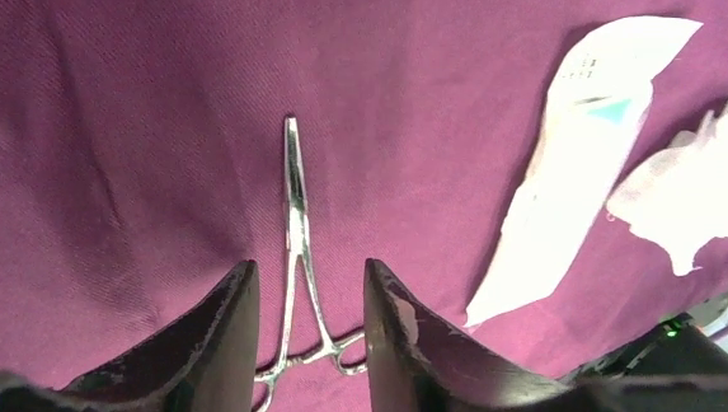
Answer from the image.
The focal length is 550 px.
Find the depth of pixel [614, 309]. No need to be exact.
It's roughly 32 cm from the lens.

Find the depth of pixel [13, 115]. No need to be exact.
It's roughly 9 cm from the lens.

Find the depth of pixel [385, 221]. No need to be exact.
It's roughly 17 cm from the lens.

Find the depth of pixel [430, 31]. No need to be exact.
It's roughly 13 cm from the lens.

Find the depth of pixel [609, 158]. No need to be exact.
It's roughly 20 cm from the lens.

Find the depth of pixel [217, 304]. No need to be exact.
It's roughly 11 cm from the lens.

